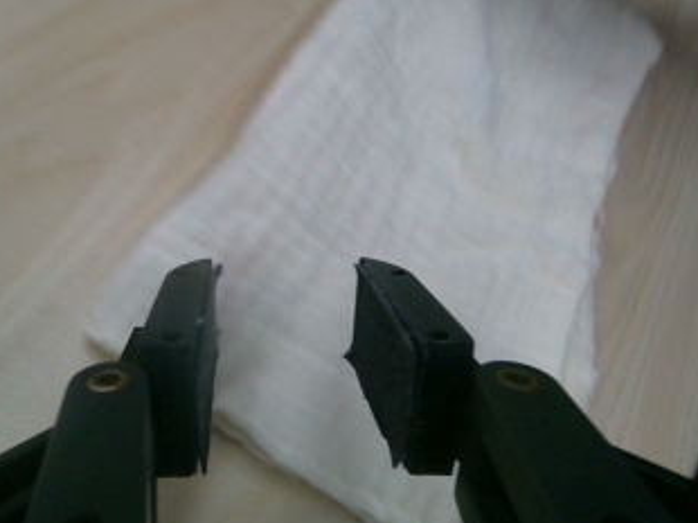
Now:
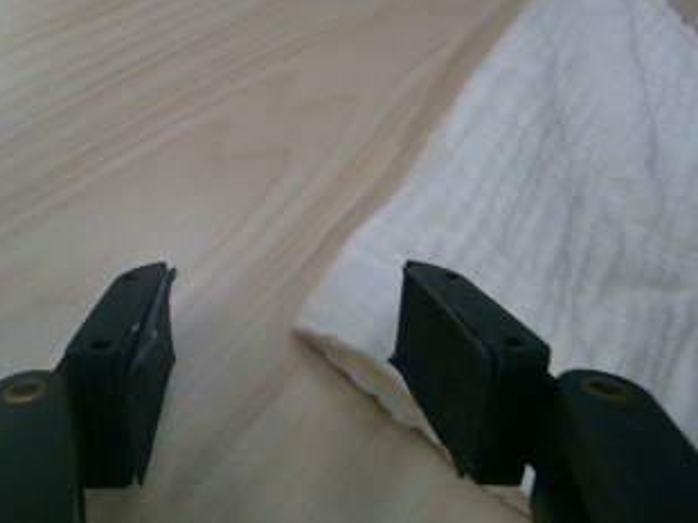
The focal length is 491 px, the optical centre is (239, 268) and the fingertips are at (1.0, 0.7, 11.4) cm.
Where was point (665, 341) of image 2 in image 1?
[487, 300]
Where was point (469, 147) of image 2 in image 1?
[280, 126]
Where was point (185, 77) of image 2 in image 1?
out of view
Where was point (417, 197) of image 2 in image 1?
[217, 186]
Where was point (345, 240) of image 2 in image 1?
[142, 242]
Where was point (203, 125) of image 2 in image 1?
[6, 142]
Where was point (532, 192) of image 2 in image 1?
[354, 165]
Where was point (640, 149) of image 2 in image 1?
[479, 108]
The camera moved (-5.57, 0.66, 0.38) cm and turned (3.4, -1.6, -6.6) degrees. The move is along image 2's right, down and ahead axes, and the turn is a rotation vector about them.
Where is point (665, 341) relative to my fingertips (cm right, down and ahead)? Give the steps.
Same point in image 1: (487, 300)
Lens distortion: small
Corrected for the turn = (487, 300) rotated by (-3.4, 1.6, 6.6) degrees = (499, 360)
Parallax in x = 499 - 665 = -166 px
Pixels from centre = 499 - 239 = 260 px
Depth = (focal length × move right - pixels from centre × move ahead) / parallax = (491 × (-5.57) - 260 × 0.38) / (-166) = (-2734.87 - 98.8) / (-166) = -2833.67 / (-166) = 17.1 cm
Right of the camera ≈ 15.1 cm
Down from the camera ≈ 2.6 cm
Offset = (right, down, depth) - fingertips = (15.1, 2.6, 17.1) - (1.0, 0.7, 11.4) = (14.1, 1.9, 5.7) cm
Between the fingers? no
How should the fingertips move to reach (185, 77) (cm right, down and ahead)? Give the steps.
Same point in image 1: out of view, so can't triangulate
Depth ≈ 16.6 cm
Right of the camera = (x - centre x) × depth / focal length = (185 - 239) × 16.6 / 491 = -1.8 cm
Down from the camera = (y - centre y) × depth / focal length = (77 - 268) × 16.6 / 491 = -6.5 cm
Offset = (right, down, depth) - fingertips = (-1.8, -6.5, 16.6) - (1.0, 0.7, 11.4) = (-2.8, -7.2, 5.2) cm
Between the fingers? no
